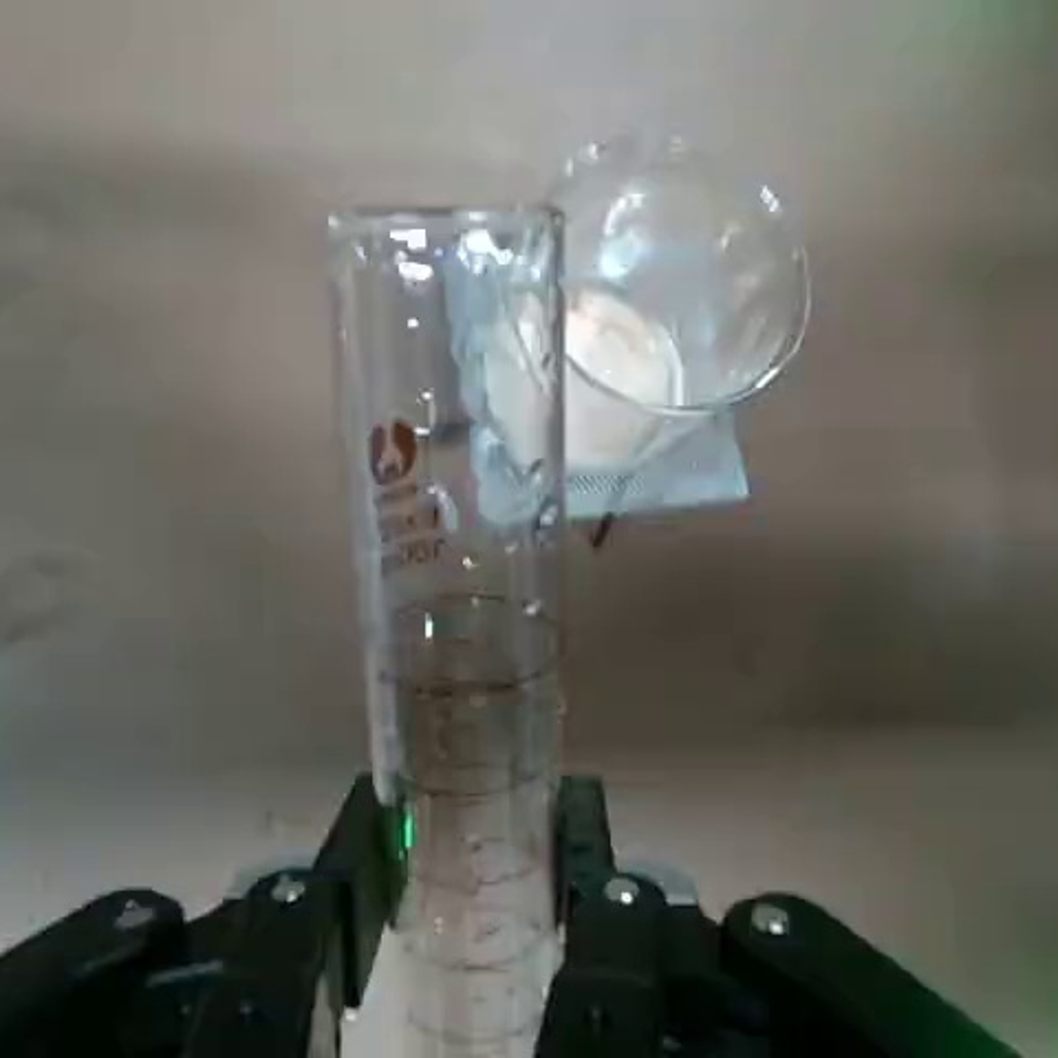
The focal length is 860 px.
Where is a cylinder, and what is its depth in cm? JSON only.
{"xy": [446, 296], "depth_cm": 11.0}
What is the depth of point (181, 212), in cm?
50.0
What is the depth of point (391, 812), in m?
0.135
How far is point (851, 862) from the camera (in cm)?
50.8
